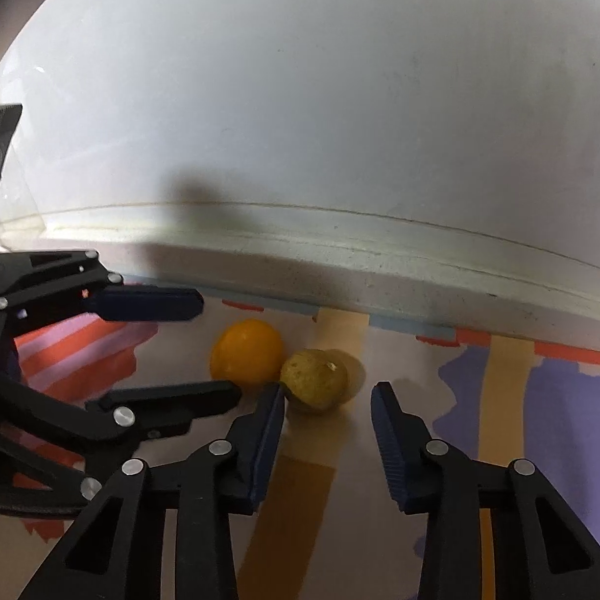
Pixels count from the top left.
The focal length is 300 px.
### Could you tell me the width of the small brownish-yellow round fruit at column 313, row 375?
Somewhere near 2.7 cm.

### Camera-to-small brownish-yellow round fruit at column 313, row 375 range?
11.2 cm from the camera.

